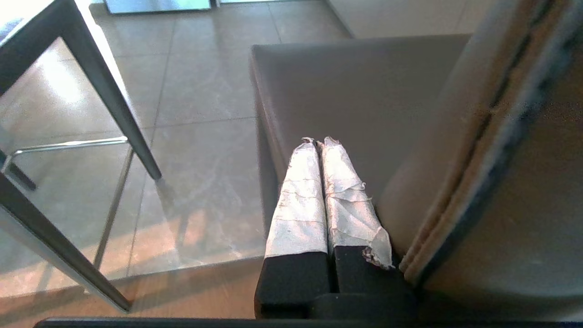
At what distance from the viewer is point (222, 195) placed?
0.882 m

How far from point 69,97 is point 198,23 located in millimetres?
743

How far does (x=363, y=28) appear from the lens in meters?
1.032

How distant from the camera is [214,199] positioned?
0.871m

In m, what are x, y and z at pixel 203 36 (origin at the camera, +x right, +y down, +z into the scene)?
(-0.452, -0.658, 1.462)

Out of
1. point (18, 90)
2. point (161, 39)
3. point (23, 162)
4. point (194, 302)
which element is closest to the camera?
point (194, 302)

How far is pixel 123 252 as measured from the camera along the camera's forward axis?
0.758m

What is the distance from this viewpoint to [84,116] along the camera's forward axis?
1.060m

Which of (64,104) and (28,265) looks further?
(64,104)

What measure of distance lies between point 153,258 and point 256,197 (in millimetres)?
319

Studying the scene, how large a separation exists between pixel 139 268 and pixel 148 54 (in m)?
1.019

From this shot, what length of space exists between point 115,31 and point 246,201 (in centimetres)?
123.4

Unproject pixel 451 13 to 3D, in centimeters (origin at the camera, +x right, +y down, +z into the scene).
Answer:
(34.4, -33.6, 63.7)

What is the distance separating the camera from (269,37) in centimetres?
148.5

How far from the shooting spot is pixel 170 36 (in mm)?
1447

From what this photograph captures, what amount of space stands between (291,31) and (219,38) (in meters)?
0.368

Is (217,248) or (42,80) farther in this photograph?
(42,80)

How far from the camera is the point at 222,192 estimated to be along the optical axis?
88.9cm

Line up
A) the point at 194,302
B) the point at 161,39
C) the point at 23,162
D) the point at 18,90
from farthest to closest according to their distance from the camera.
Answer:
the point at 161,39
the point at 18,90
the point at 23,162
the point at 194,302

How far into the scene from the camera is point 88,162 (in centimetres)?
93.3

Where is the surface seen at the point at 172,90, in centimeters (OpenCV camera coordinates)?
(-49.0, -31.3, 118.3)

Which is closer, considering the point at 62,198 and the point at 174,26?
the point at 62,198

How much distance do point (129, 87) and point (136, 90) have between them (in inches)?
1.73
